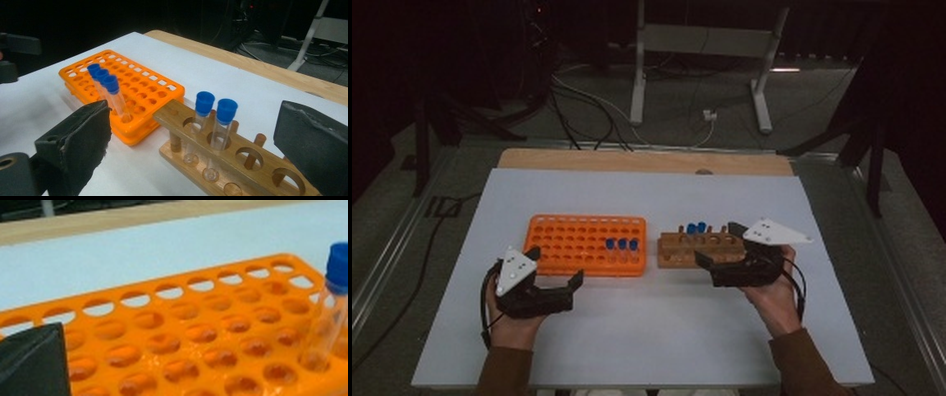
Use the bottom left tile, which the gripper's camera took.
Query: i need the depth for the surface at (110, 280)
Result: Seen from the camera, the surface at (110, 280) lies at a depth of 34.7 centimetres.
Query: how far between the orange rack @ (147, 377) and the surface at (313, 322)
Result: The vector from the orange rack @ (147, 377) to the surface at (313, 322) has a length of 8.7 centimetres.
Query: How far apart, point to point, are the surface at (2, 305) and the surface at (110, 280)?
Result: distance from the surface at (2, 305) to the surface at (110, 280) is roughly 8.6 centimetres
Query: Given the orange rack @ (147, 377) and the surface at (228, 224), return the one farther from the camera.
Result: Looking at the orange rack @ (147, 377) and the surface at (228, 224), the one further back is the surface at (228, 224).
Query: Is the surface at (87, 209) nearer to the camera than the surface at (2, 305), or the other way round?
Result: Comparing how far the surface at (2, 305) and the surface at (87, 209) are from the camera, the nearer is the surface at (2, 305).
Query: Need the farther of the surface at (8, 285) and the surface at (313, 322) from the camera.
Result: Checking the surface at (8, 285) against the surface at (313, 322), the farther from the camera turns out to be the surface at (8, 285).
Query: Estimate the camera's range to the surface at (133, 228).
Result: In this image, the depth of the surface at (133, 228) is roughly 42.9 centimetres.
